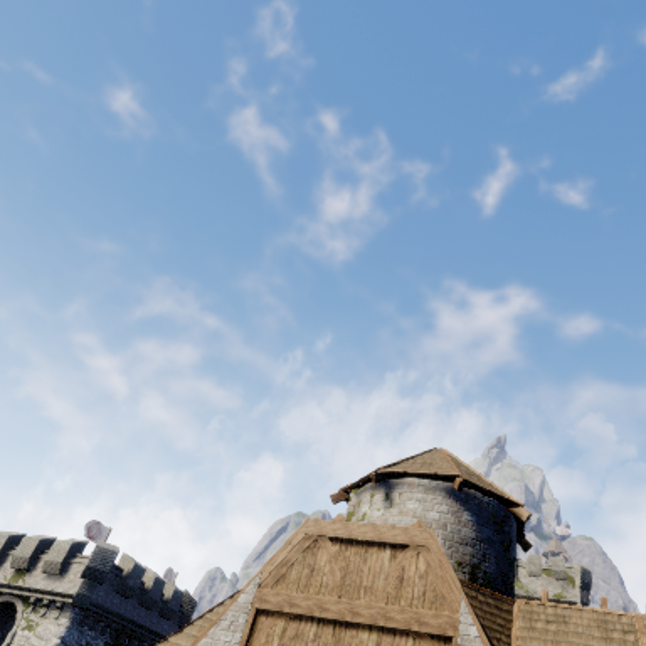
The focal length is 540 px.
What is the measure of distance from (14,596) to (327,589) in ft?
105

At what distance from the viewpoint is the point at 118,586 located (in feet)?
117

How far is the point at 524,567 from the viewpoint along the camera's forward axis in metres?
50.0

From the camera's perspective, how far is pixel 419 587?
11063mm

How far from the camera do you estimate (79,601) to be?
33.5m

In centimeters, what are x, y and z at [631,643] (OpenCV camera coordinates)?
(751, 799, 1219)

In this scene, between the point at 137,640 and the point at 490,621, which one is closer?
the point at 490,621

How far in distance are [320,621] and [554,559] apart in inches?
1855

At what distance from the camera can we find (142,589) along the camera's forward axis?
37434mm

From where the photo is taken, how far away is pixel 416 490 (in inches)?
624

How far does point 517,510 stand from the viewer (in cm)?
1593

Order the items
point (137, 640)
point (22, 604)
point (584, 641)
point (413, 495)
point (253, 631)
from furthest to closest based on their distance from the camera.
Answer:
point (137, 640) > point (22, 604) > point (413, 495) > point (584, 641) > point (253, 631)

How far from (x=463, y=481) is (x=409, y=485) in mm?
1729

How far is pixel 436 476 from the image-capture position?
51.6ft

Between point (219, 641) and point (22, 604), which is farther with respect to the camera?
point (22, 604)

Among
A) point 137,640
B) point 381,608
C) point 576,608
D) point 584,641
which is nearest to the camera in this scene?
point 381,608

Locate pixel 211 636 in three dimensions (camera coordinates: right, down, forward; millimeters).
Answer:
(-2215, 6837, 11845)

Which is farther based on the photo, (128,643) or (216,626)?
(128,643)

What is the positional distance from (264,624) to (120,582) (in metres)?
28.3

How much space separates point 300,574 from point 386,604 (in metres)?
2.09

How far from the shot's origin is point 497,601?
1388 centimetres

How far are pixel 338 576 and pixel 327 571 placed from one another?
321 millimetres

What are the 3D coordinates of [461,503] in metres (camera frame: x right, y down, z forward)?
(4.21, 5.64, 15.49)
